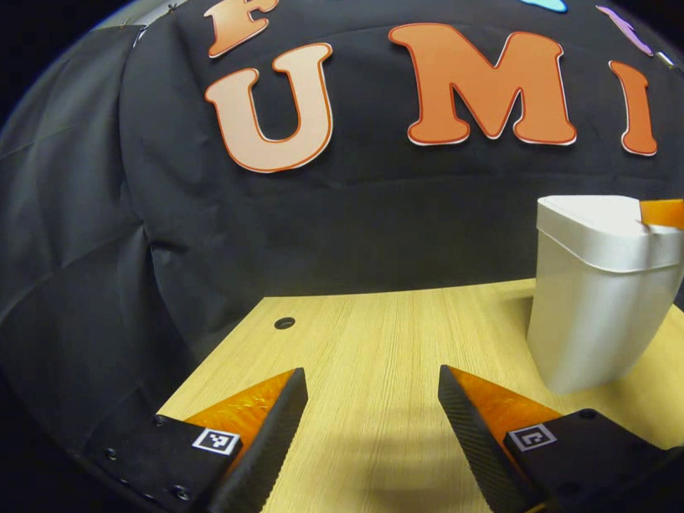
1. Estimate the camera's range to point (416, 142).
That's 43 centimetres.
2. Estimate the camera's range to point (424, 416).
That's 30 centimetres.
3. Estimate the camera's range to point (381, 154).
That's 46 centimetres.
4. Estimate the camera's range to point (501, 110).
That's 36 centimetres.
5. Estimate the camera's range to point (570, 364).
That's 24 centimetres.
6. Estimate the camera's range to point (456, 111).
That's 39 centimetres.
